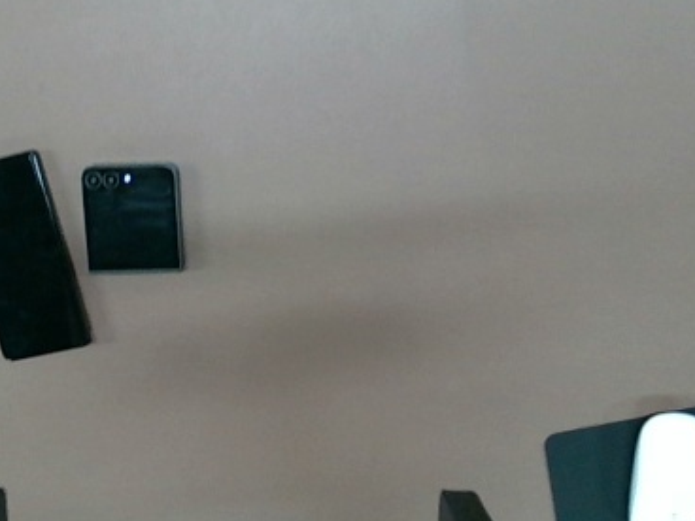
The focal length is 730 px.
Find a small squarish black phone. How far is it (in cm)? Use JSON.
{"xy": [133, 199], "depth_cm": 55.6}
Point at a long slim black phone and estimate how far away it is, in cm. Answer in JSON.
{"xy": [2, 195], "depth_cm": 55.4}
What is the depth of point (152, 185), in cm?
55.3
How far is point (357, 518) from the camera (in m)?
0.615
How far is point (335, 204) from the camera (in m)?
0.558
